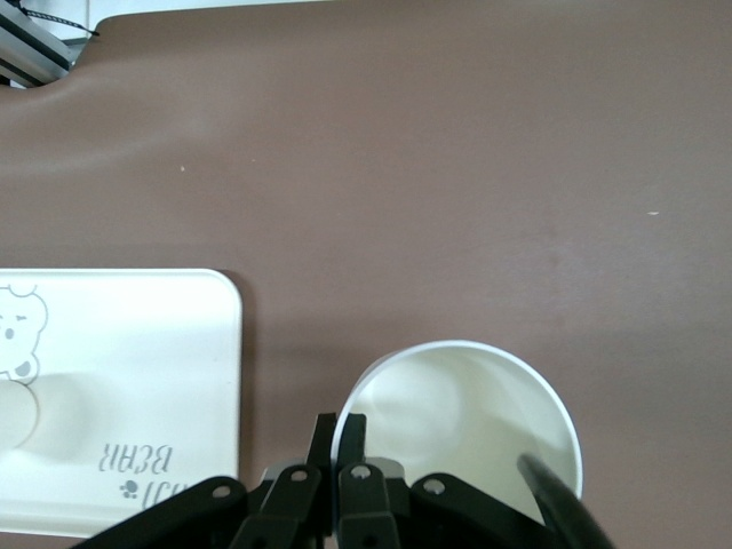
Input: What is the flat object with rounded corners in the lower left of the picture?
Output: It is a white tray printed with a cartoon bear and some lettering.
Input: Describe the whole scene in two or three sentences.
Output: A black gripper at the bottom of the view is at the rim of a white cup above a brown surface. To the left lies a white tray with a cartoon bear and upside-down lettering, and a round white object is partly visible on it. Most of the brown surface is bare, with a bit of metal framing showing in the top left corner.
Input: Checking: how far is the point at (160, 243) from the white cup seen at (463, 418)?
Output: 31 centimetres.
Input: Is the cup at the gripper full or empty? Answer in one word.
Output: Empty
